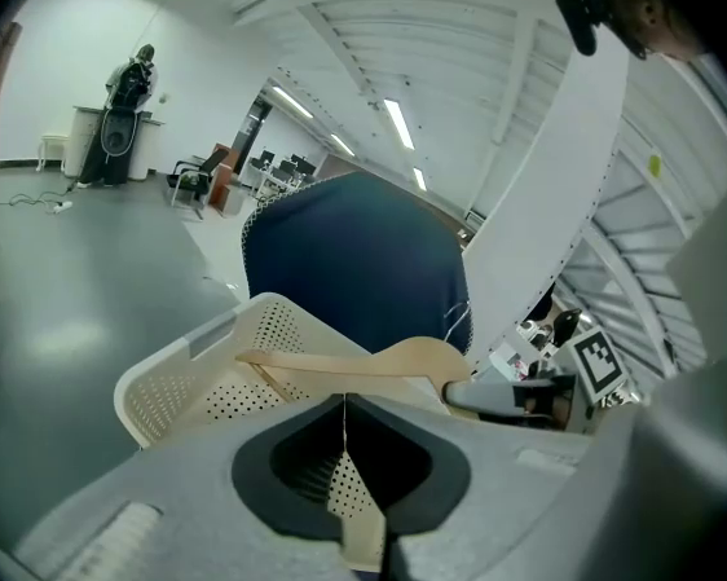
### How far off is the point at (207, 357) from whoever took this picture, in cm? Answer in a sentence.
It's roughly 19.5 centimetres from the lens.

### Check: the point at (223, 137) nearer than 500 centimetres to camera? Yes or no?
yes

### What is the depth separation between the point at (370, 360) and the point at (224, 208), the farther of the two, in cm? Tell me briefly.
Around 247.3 centimetres, I think.

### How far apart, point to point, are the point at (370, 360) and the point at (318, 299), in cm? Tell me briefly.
Somewhere around 16.3 centimetres.

